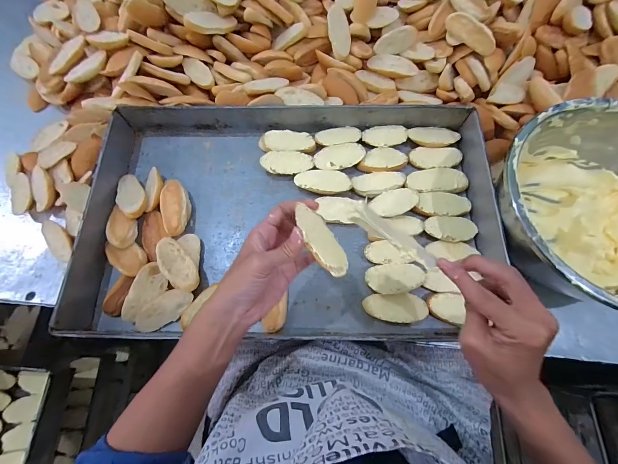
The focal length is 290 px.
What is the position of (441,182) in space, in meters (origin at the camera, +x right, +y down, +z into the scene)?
(0.221, -0.083, 0.476)

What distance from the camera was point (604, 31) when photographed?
482 mm

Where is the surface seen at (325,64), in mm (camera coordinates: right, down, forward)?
(31, -305, 521)

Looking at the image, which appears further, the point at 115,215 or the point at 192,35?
the point at 192,35

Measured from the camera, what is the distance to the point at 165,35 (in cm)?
52.0

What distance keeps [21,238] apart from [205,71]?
0.417m

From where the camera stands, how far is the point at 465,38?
490mm

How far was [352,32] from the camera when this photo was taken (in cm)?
51.0

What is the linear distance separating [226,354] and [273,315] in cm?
12.3

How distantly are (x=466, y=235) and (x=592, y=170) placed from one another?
0.804ft

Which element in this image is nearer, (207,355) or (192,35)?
(207,355)

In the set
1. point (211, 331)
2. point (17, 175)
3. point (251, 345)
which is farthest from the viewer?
point (17, 175)

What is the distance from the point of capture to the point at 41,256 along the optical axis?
464 mm

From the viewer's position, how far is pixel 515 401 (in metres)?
0.254

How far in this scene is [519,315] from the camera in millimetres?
236

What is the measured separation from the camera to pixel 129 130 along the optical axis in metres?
0.505

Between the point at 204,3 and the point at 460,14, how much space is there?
1.445ft

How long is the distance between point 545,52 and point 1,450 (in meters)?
1.147

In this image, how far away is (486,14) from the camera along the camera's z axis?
19.24 inches

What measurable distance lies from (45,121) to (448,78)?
0.770 m

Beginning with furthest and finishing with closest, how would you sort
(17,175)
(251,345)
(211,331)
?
(17,175)
(251,345)
(211,331)

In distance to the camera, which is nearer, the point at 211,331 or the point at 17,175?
the point at 211,331

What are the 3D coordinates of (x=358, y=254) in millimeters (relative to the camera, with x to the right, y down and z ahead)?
(80, 35, 460)
